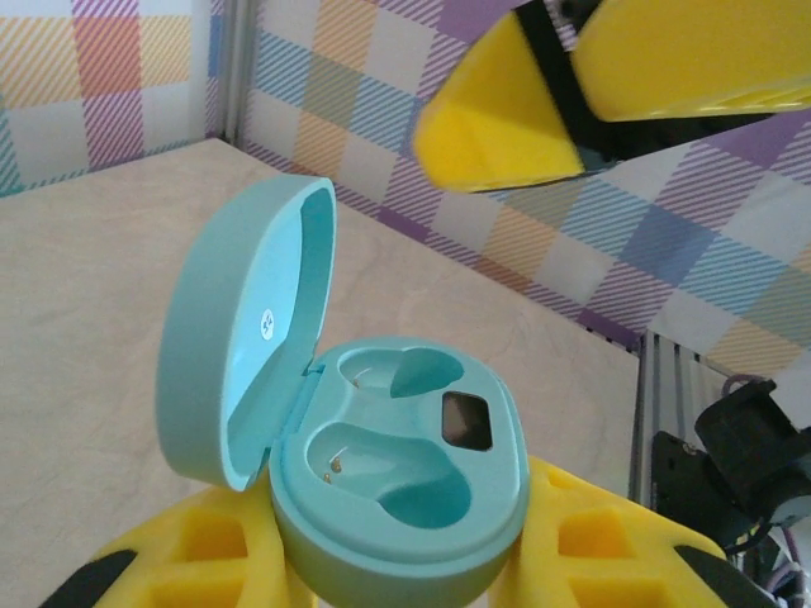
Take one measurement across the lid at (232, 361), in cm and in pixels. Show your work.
True size ≈ 4.5 cm
Edges: (199, 479), (286, 175)
Size in the image = √((286 - 199)² + (479 - 175)²) = 316 px
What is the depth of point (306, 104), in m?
0.777
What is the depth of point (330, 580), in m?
0.063
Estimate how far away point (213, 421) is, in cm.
5.7
